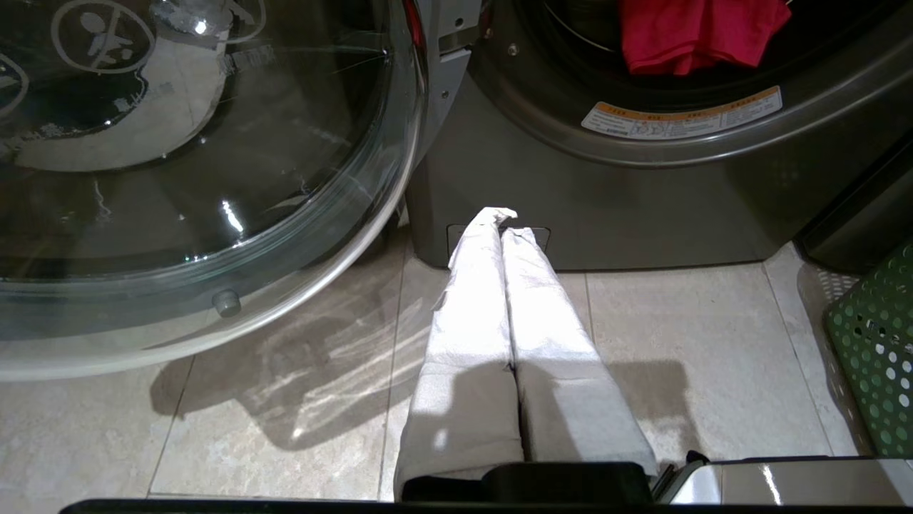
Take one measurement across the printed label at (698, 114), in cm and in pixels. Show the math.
Physical span ≈ 24.5 cm
Edges: (582, 125), (781, 107)
Apparent span = √((781 − 582)² + (125 − 107)²) = 200 px
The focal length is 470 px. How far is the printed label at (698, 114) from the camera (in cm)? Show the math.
Distance = focal length × physical span ÷ apparent span = 470 × 24.5 ÷ 200 = 57.6 cm
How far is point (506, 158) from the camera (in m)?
0.612
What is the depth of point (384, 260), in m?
0.892
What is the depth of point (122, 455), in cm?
71.2
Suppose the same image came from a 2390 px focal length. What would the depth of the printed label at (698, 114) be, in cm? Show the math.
Distance = focal length × physical span ÷ apparent span = 2390 × 24.5 ÷ 200 = 292.8 cm
